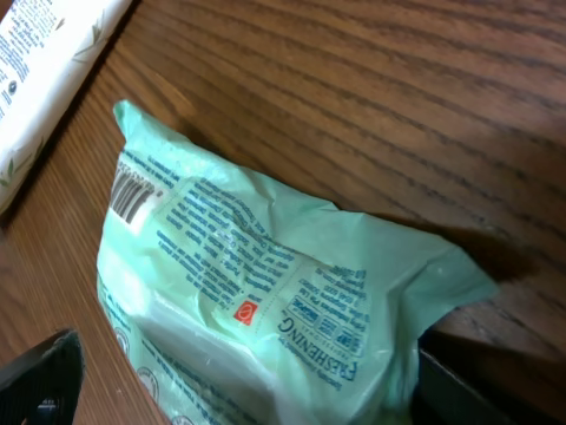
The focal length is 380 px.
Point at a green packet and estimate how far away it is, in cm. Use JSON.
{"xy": [276, 294], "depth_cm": 8.8}
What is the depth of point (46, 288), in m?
0.217
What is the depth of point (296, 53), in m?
0.125
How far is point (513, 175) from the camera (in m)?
0.087
